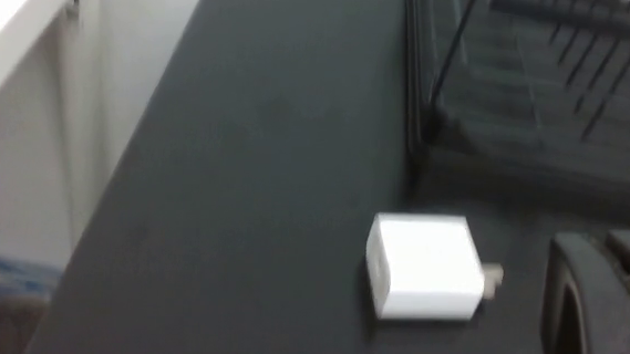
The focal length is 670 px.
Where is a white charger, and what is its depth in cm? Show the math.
Position in the image: (422, 268)
Edges: (433, 319), (435, 214)
Size in the image = √((435 − 433)² + (319 − 214)²) = 105 px
Physical size ≈ 5.7 cm
Distance from the camera = focal length × physical size / size in the image = 670 × 5.7 / 105 = 36.4 cm
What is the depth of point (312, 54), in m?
0.545
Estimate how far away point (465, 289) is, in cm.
35.3
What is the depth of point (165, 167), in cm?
41.5
